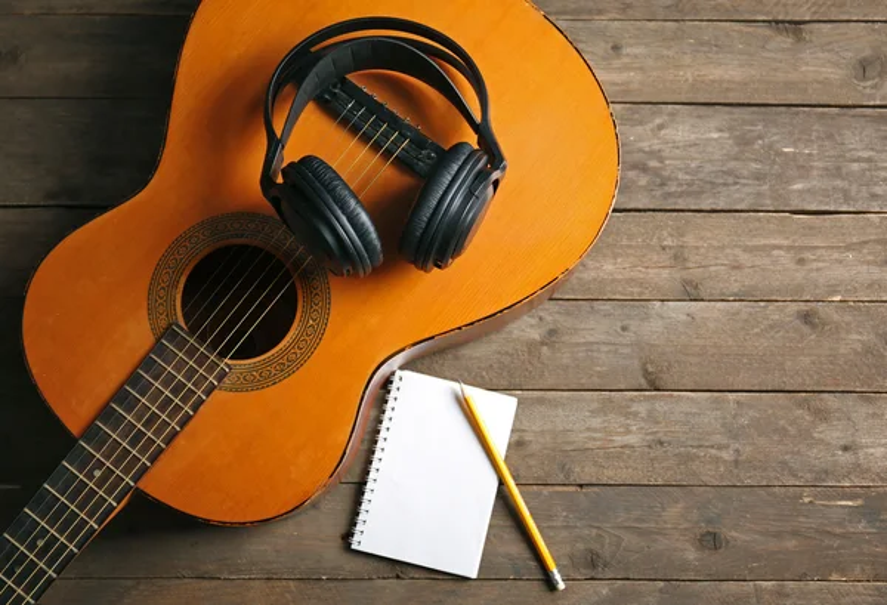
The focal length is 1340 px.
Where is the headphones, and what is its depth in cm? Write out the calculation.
Position in the image: (328, 190)
Edge pixels: (361, 18), (417, 266)
Size in the image = √((417 - 361)² + (266 - 18)²) = 254 px
True size ≈ 17.7 cm
Distance from the camera = focal length · true size / size in the image = 1340 · 17.7 / 254 = 93.4 cm
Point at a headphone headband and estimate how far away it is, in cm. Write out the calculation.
Position in the image: (365, 61)
Edge pixels: (268, 88), (478, 70)
Size in the image = √((478 - 268)² + (88 - 70)²) = 211 px
True size ≈ 15.5 cm
Distance from the camera = focal length · true size / size in the image = 1340 · 15.5 / 211 = 98.4 cm
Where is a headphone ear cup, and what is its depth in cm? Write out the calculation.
Position in the image: (430, 201)
Edge pixels: (404, 256), (460, 142)
Size in the image = √((460 - 404)² + (256 - 142)²) = 127 px
True size ≈ 8.8 cm
Distance from the camera = focal length · true size / size in the image = 1340 · 8.8 / 127 = 92.9 cm
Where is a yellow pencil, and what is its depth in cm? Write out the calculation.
Position in the image: (512, 490)
Edge pixels: (459, 383), (562, 589)
Size in the image = √((562 - 459)² + (589 - 383)²) = 230 px
True size ≈ 18.2 cm
Distance from the camera = focal length · true size / size in the image = 1340 · 18.2 / 230 = 106.0 cm
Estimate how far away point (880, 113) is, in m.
1.15
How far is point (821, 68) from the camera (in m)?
1.16
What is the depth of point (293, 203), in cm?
91.6
